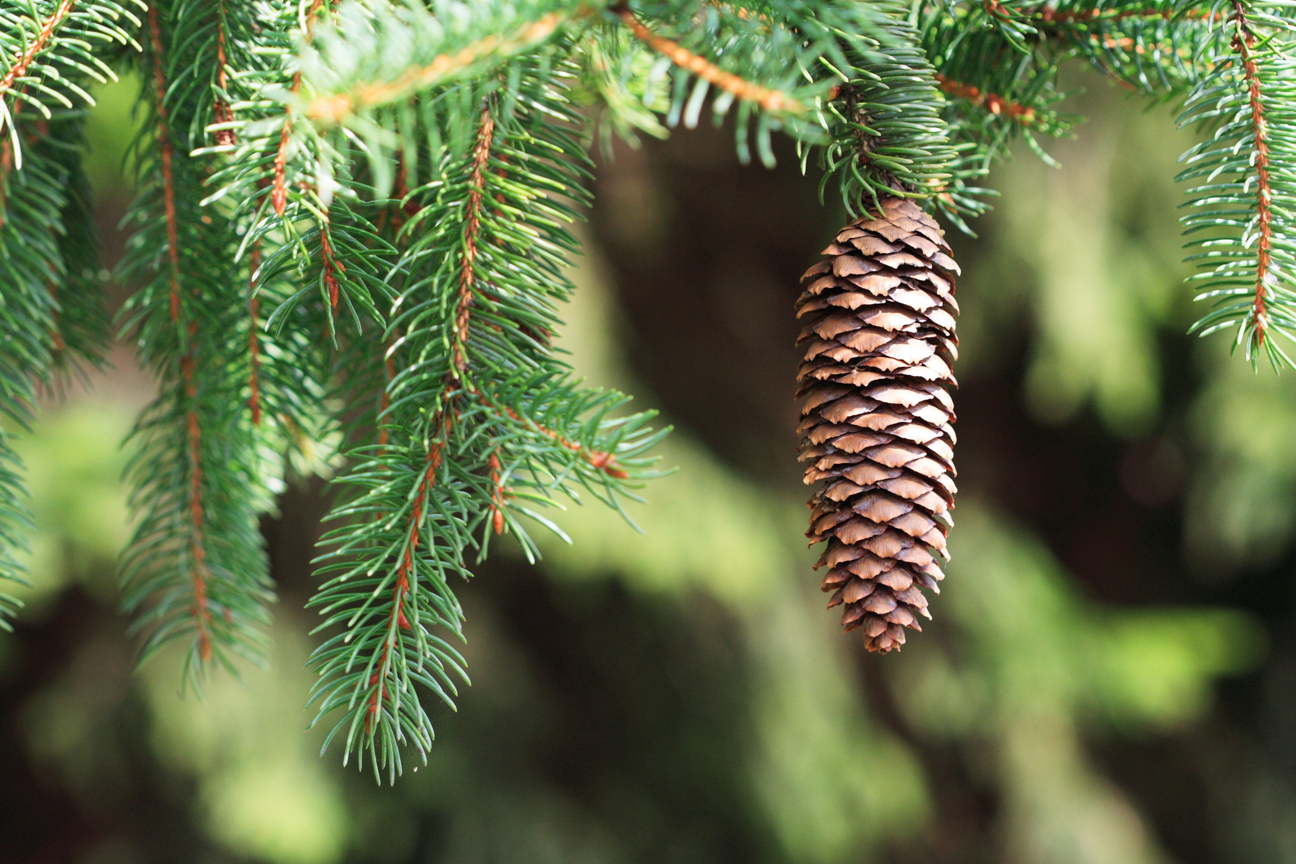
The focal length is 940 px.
The larger object between the brown twig at pixel (401, 587) and the hanging pine cone at pixel (879, 416) turns out to be the hanging pine cone.
The physical width of the hanging pine cone at pixel (879, 416) comes out to 4.2 centimetres.
From the image, the width of the brown twig at pixel (401, 587) is estimated at 0.3 centimetres.
The camera is separated from the hanging pine cone at pixel (879, 416) by 25.8 centimetres.
